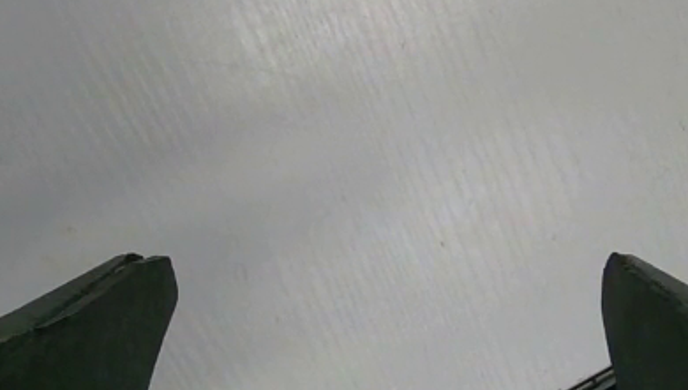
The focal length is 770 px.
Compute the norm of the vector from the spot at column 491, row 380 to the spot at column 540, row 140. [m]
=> Around 0.10 metres
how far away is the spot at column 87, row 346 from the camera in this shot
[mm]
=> Around 115 millimetres
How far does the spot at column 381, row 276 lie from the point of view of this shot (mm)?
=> Around 282 millimetres
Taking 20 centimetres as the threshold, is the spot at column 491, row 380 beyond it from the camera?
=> Yes
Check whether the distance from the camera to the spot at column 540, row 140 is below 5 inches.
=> No
